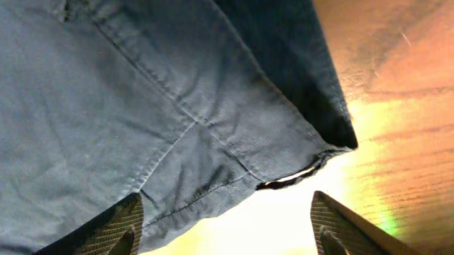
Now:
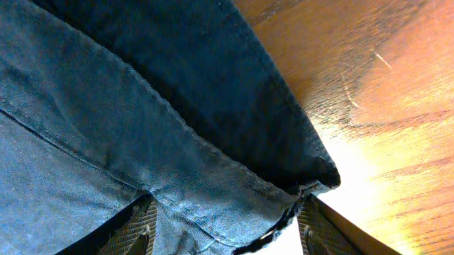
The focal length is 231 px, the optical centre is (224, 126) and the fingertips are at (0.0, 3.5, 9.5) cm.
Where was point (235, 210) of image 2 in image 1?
[272, 147]
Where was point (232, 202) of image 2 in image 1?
[272, 140]
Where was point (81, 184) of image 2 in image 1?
[148, 113]
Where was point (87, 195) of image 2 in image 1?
[149, 124]
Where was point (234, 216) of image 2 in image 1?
[270, 152]
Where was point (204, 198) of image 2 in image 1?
[250, 135]
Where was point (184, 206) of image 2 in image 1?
[230, 140]
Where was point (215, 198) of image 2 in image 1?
[259, 135]
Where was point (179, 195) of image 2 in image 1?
[231, 130]
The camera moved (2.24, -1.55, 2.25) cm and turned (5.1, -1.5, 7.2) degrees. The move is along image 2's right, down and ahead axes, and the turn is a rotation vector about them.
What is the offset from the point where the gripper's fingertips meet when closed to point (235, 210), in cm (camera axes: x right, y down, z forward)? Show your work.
In image 1: (272, 147)
Lens distortion: small
With the camera's turn undone = (272, 147) rotated by (-5.1, 1.5, -7.2) degrees = (283, 161)
Parallax in y = 161 - 210 = -49 px
Pixels from centre = 161 - 126 = 35 px
Depth = (focal length · move down - pixels from centre · move ahead) / parallax = (231 · (-1.55) - 35 · 2.25) / (-49) = (-358.05 - 78.75) / (-49) = -436.8 / (-49) = 8.9 cm
Right of the camera = (x - centre x) · depth / focal length = (235 - 224) · 8.9 / 231 = 0.4 cm
Down from the camera = (y - centre y) · depth / focal length = (210 - 126) · 8.9 / 231 = 3.2 cm
Offset = (right, down, depth) - fingertips = (0.4, 3.2, 8.9) - (0.0, 3.5, 9.5) = (0.4, -0.3, -0.6) cm
Would closing now pinch that exact spot? yes
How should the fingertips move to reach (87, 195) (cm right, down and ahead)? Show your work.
In image 1: (149, 124)
Lens distortion: small
With the camera's turn undone = (149, 124) rotated by (-5.1, 1.5, -7.2) degrees = (157, 154)
Parallax in x = 157 - 87 = 70 px
Pixels from centre = 157 - 224 = -67 px
Depth = (focal length · move right - pixels from centre · move ahead) / parallax = (231 · 2.24 - (-67) · 2.25) / 70 = (517.44 - (-150.75)) / 70 = 668.19 / 70 = 9.5 cm
Right of the camera = (x - centre x) · depth / focal length = (87 - 224) · 9.5 / 231 = -5.6 cm
Down from the camera = (y - centre y) · depth / focal length = (195 - 126) · 9.5 / 231 = 2.8 cm
Offset = (right, down, depth) - fingertips = (-5.6, 2.8, 9.5) - (0.0, 3.5, 9.5) = (-5.6, -0.7, 0.0) cm
Would closing now pinch that exact spot? no
